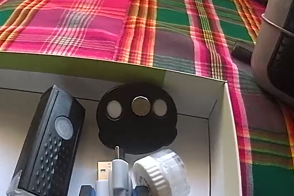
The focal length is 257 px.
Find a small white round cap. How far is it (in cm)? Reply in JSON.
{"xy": [162, 174], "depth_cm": 11.2}
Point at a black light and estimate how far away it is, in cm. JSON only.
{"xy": [52, 153], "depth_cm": 12.2}
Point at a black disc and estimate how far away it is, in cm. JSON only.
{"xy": [136, 116], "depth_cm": 13.9}
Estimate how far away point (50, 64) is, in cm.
15.3
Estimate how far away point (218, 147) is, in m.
0.14
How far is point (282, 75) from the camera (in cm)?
15.7
